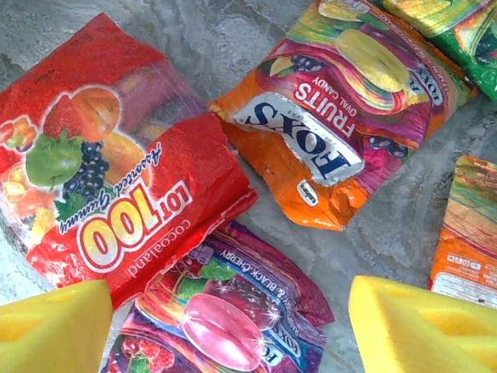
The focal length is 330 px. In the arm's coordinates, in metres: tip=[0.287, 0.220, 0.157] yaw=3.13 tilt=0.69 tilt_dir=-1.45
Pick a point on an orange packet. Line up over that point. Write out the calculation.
Orange packet: pixel (464, 273)
Spot straight below the gripper: (249, 270)
Gap right in the image ≈ 0.128 m
Gap up in the image ≈ -0.005 m
Image right, in the arm's axes = (cos(yaw), sin(yaw)) = (cos(3.13), sin(3.13)) = (-1.000, 0.012)
Image up, in the arm's axes = (-sin(yaw), cos(yaw)) = (-0.012, -1.000)
Move = gap right × image right + gap up × image up = 0.128 × (-1.000, 0.012) + (-0.005) × (-0.012, -1.000) = (-0.128, 0.007) m
New position = tip + move = (0.287, 0.220) + (-0.128, 0.007) = (0.159, 0.227) m
Distance to move = √((-0.128)² + 0.007²) = 0.128 m
Already lined up (within 0.02 m)? 0.128 ≥ 0.02, so no
